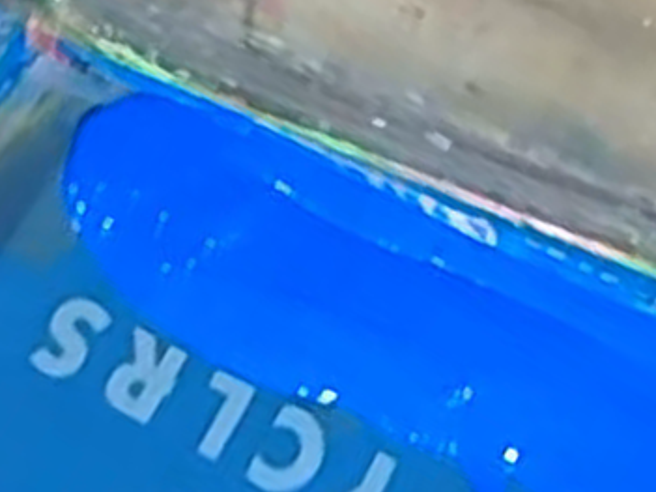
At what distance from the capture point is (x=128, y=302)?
1.591ft

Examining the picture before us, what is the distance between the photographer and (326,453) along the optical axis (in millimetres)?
466

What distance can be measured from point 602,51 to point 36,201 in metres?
0.229

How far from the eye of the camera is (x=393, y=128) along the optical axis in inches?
16.21

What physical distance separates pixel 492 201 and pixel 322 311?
83 millimetres

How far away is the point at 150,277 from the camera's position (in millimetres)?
483

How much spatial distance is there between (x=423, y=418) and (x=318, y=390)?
34mm

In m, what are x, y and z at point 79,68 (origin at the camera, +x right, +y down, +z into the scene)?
(-0.089, -0.063, 0.521)

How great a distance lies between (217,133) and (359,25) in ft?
0.456

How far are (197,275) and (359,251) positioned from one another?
0.054m

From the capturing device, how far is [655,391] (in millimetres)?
467

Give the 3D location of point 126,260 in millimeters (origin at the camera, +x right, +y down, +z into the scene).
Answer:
(-67, 5, 487)

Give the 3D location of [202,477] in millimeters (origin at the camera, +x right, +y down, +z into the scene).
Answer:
(-39, 73, 464)

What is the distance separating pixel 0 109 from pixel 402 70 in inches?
7.49

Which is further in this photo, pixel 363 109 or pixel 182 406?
pixel 182 406

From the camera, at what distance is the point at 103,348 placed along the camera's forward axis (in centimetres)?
48.0

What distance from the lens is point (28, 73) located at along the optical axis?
1.710 feet

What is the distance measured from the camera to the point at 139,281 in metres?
0.484

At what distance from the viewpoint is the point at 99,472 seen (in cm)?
46.4
